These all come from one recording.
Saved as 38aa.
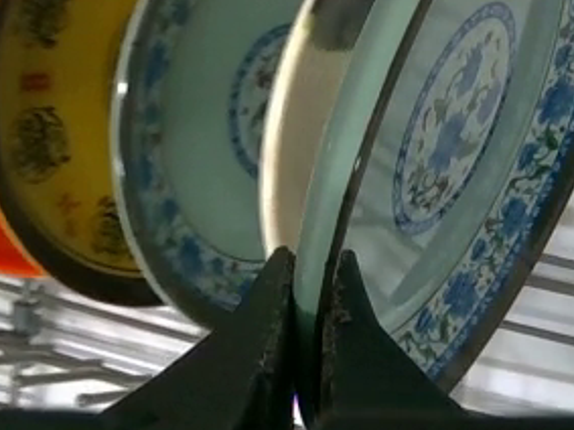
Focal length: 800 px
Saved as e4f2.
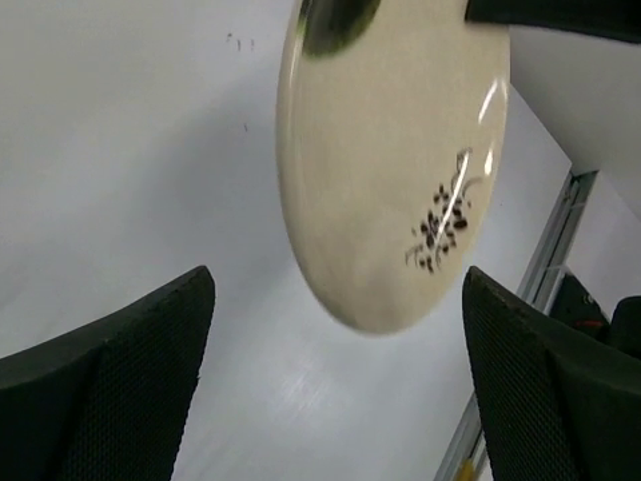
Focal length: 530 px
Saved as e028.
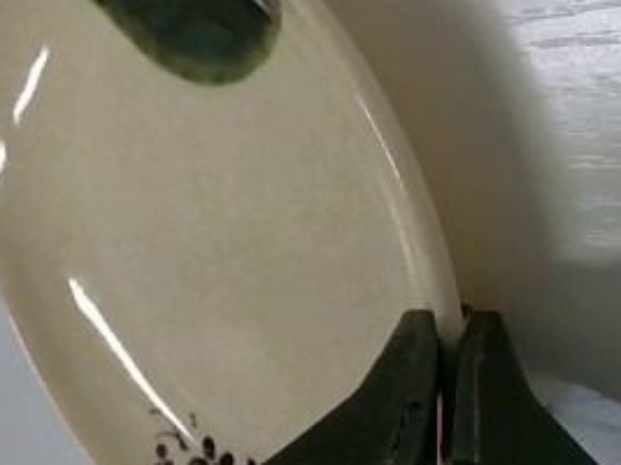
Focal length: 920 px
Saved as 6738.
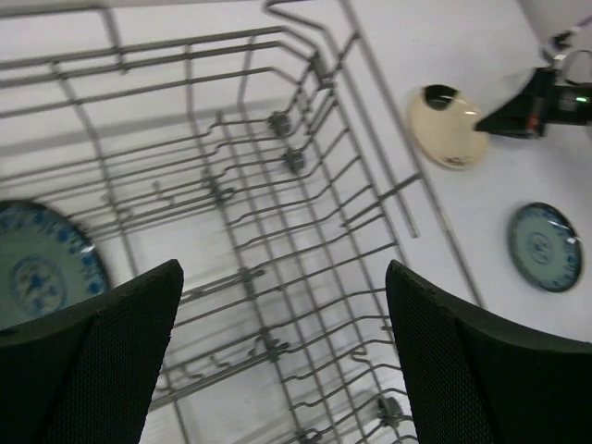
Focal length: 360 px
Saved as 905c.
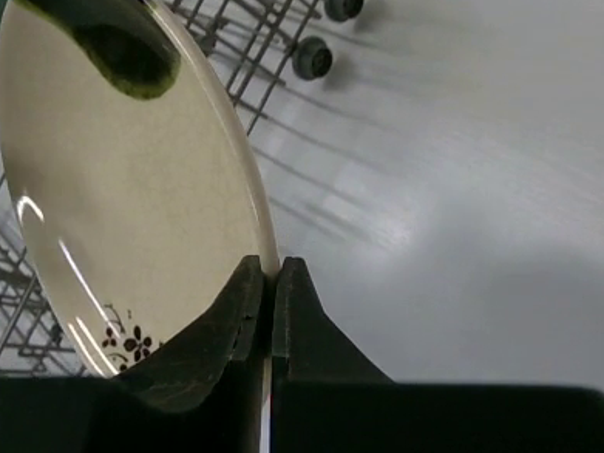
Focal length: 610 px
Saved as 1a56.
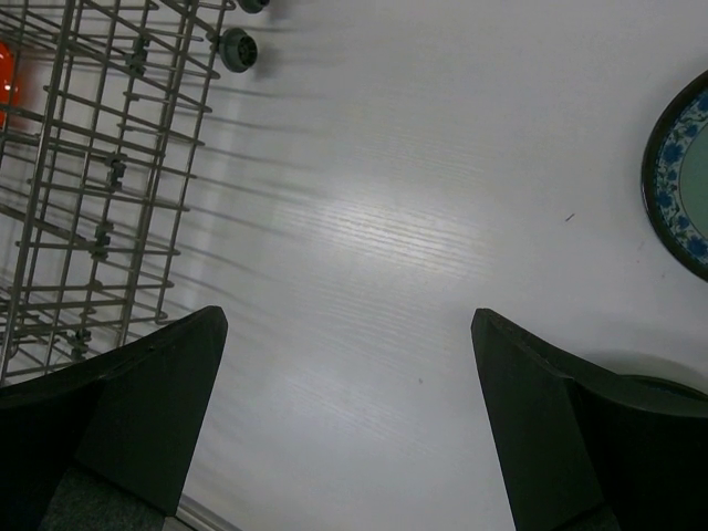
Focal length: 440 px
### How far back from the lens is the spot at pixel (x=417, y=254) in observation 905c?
42.5 cm

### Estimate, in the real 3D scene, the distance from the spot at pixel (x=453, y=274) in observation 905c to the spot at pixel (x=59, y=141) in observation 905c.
28.2 cm

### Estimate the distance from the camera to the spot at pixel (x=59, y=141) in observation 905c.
20.4 cm

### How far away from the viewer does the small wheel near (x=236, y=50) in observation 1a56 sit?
36.3 cm

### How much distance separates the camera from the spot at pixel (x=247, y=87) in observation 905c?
54.1 cm

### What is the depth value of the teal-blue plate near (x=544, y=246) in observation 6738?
60.0 cm

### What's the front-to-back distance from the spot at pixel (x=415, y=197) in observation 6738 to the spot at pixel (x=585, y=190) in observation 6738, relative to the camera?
12.5 cm

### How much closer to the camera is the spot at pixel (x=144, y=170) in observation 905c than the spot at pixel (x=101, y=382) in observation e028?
6.5 cm

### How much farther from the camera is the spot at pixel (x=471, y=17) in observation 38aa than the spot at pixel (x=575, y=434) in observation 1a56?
9.4 cm

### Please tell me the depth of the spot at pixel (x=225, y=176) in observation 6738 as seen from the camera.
46.1 cm

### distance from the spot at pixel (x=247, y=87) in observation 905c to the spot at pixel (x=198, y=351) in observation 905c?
47.7 cm

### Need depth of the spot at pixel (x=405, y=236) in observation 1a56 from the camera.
34.0 cm

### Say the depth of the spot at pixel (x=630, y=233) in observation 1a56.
28.1 cm

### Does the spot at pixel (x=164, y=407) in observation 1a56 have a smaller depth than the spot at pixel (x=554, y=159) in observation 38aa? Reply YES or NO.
YES

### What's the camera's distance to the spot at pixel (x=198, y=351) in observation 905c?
8.7 cm

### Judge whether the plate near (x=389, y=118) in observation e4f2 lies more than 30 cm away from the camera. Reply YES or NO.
NO

